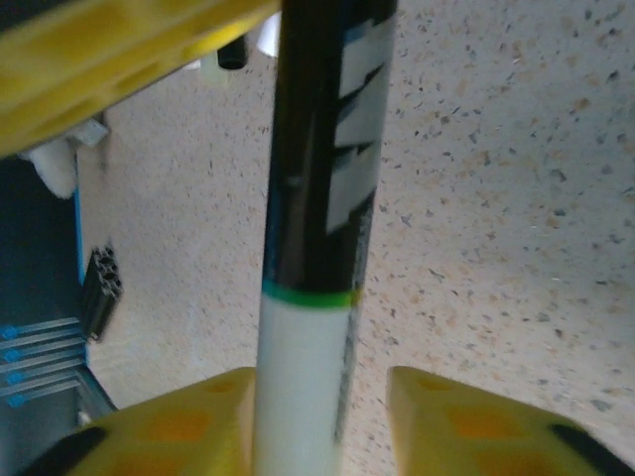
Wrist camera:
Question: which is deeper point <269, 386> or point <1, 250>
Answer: point <1, 250>

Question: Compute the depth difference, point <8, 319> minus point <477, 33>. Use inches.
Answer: roughly 17.8 inches

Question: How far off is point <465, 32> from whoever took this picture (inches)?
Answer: roughly 5.0 inches

